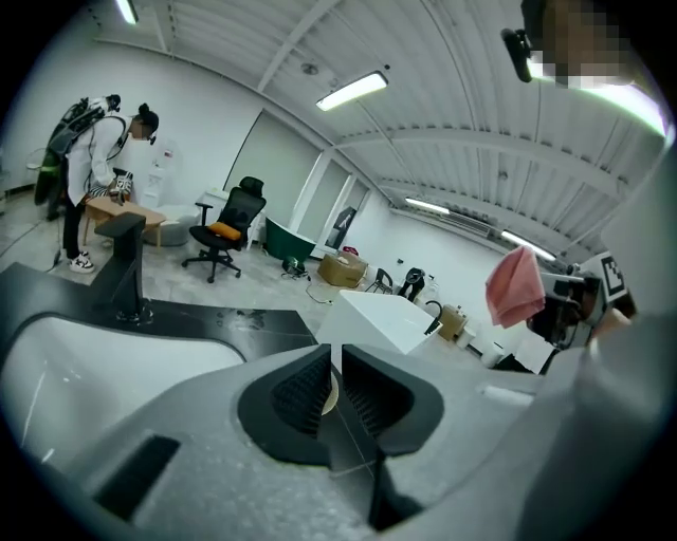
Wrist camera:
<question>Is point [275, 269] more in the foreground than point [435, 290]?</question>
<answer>yep</answer>
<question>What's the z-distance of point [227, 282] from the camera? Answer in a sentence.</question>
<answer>Point [227, 282] sits about 5.2ft away.</answer>
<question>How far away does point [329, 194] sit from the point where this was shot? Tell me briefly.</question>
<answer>About 12.6ft from the camera.</answer>
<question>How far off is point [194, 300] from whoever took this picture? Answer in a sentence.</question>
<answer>Point [194, 300] sits about 3.6ft away.</answer>
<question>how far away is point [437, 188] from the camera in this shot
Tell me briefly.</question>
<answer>About 10.2ft.</answer>
